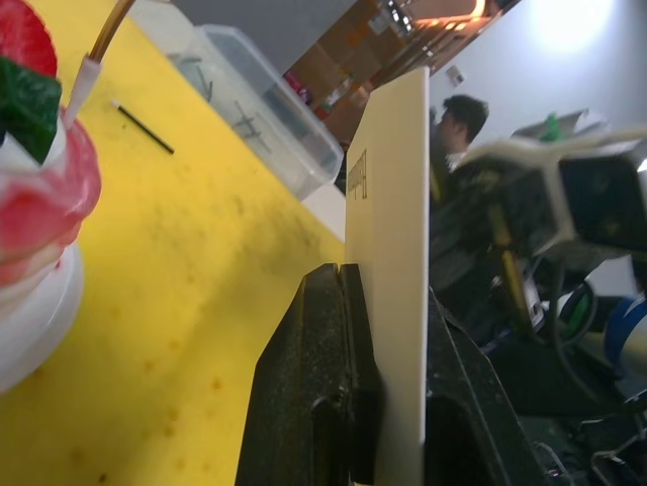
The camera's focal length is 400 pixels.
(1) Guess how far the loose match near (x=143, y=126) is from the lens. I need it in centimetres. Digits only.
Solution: 28
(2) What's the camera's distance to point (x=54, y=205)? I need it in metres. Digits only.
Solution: 0.11
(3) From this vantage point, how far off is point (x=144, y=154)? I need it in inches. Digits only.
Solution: 11
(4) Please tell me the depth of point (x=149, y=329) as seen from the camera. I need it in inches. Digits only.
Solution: 7
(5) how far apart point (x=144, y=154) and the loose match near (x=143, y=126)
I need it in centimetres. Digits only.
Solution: 3
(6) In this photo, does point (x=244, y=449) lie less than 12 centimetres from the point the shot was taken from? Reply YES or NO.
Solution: YES
